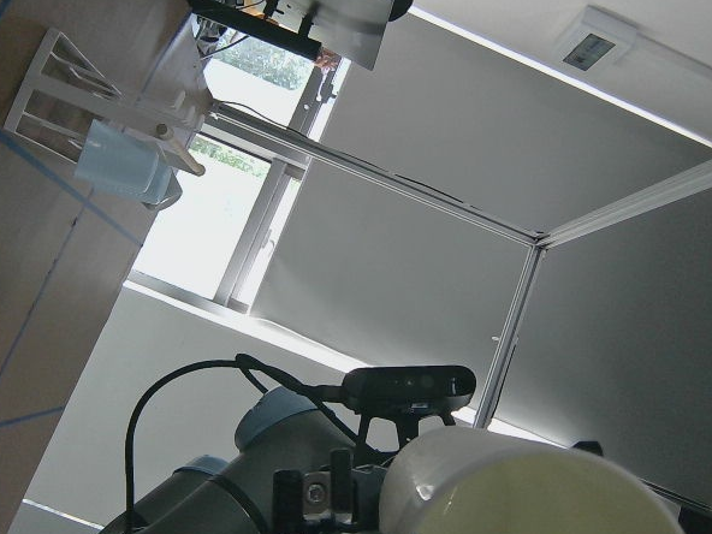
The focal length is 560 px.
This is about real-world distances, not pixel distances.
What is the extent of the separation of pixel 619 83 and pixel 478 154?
73.3 centimetres

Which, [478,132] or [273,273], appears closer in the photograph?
[273,273]

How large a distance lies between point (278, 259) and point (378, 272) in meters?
0.467

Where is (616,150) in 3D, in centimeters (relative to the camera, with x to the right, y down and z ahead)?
(131.0, -58.5, 283.0)

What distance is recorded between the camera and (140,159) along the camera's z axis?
0.670 m

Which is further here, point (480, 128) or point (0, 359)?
point (480, 128)

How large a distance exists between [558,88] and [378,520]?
296.5cm

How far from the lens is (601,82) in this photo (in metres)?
2.724

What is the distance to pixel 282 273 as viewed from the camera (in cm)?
257.4

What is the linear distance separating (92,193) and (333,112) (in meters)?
1.940

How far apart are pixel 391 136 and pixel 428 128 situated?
0.625ft

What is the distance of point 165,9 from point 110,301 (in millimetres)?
643

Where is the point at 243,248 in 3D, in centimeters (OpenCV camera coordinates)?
(-54.6, -9.1, 270.8)

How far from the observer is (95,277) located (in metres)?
1.098

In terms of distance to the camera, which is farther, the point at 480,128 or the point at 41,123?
the point at 480,128

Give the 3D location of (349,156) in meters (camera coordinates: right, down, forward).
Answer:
(-0.017, -0.275, 1.394)

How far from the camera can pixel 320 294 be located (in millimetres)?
2575

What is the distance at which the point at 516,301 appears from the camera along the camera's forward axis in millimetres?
1396

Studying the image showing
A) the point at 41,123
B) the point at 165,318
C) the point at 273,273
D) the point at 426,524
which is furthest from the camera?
the point at 273,273

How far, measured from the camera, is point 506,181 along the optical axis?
2775mm

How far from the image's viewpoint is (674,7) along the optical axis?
2.160m

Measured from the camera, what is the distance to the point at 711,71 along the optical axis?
2.403 m

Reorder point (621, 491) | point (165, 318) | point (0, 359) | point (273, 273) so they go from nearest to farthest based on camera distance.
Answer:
point (621, 491) < point (0, 359) < point (165, 318) < point (273, 273)
